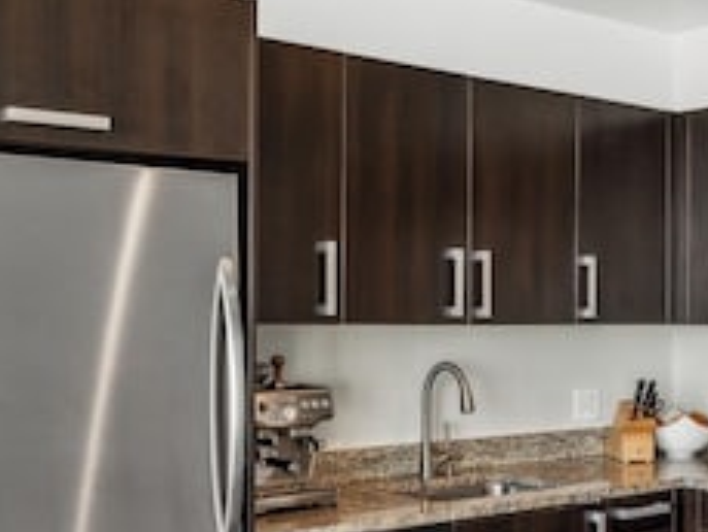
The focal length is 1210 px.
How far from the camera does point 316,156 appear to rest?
3.42 meters

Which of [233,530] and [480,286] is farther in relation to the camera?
[480,286]

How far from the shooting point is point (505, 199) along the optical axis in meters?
3.83

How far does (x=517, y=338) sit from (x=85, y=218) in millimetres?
2024

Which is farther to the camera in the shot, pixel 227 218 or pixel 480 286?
pixel 480 286

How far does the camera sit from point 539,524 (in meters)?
3.44

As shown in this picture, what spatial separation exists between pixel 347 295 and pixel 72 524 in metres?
1.11

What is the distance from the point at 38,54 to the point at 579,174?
1.97 m

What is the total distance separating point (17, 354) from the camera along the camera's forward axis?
8.37ft

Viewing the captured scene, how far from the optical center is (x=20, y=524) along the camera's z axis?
2.54 meters

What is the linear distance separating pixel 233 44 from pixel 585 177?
62.2 inches

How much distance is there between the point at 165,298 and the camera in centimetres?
273

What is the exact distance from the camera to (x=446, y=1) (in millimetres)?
4149

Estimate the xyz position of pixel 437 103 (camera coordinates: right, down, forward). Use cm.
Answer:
(26, -49, 368)

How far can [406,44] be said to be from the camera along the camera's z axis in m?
4.05

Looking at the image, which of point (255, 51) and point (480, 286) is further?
point (480, 286)

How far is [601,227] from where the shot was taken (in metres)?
4.07

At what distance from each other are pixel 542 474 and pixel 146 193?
74.5 inches

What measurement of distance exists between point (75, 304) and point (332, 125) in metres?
1.08

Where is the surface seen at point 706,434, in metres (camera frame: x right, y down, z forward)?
(1.30, 0.62, 4.31)

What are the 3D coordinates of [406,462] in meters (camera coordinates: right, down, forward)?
(0.18, 0.64, 3.95)
